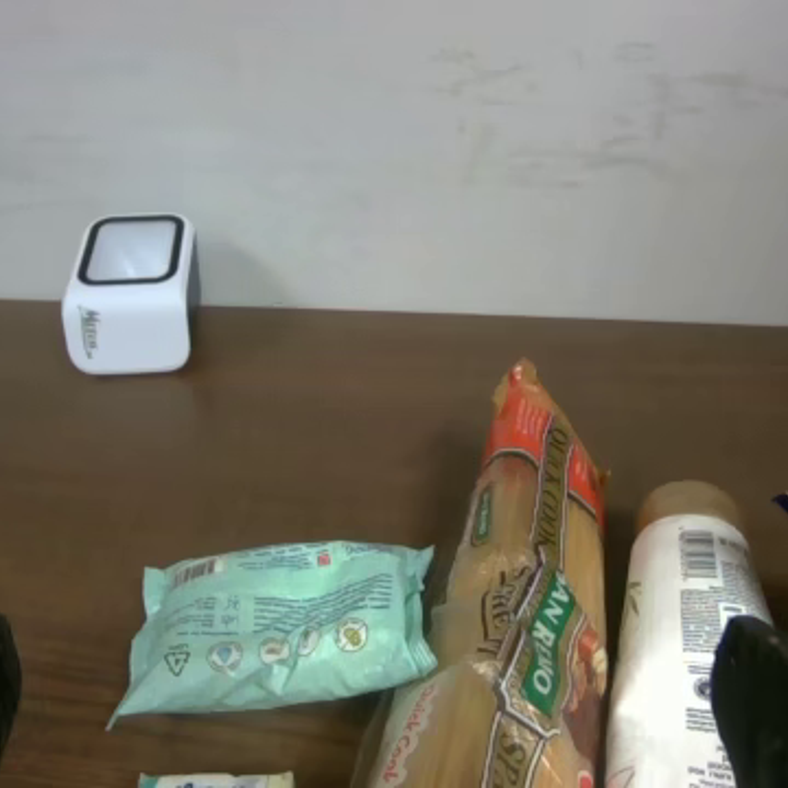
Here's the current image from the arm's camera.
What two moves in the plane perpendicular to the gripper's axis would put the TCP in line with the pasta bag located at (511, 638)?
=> right 5.0 centimeters, down 10.4 centimeters
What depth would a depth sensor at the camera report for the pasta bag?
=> 24.0 centimeters
